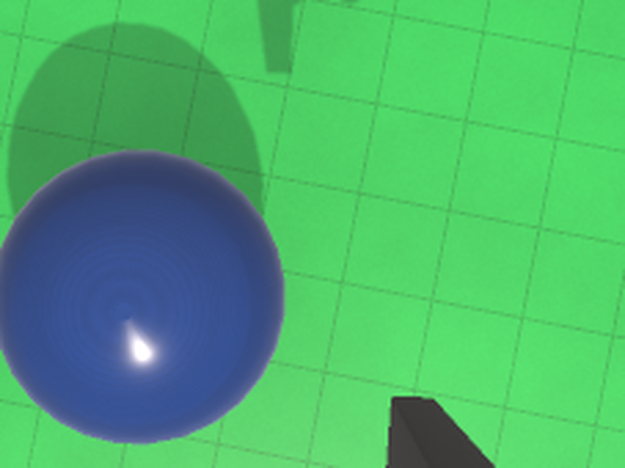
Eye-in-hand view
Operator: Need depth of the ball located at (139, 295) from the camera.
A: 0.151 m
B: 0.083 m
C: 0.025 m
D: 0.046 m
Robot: A
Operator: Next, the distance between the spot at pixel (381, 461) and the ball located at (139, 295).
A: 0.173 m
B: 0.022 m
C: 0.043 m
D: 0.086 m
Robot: D
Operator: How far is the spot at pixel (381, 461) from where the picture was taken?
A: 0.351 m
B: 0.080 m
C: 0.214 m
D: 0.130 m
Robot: C
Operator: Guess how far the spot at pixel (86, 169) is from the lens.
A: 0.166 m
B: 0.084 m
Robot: A
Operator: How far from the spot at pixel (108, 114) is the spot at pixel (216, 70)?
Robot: 0.026 m
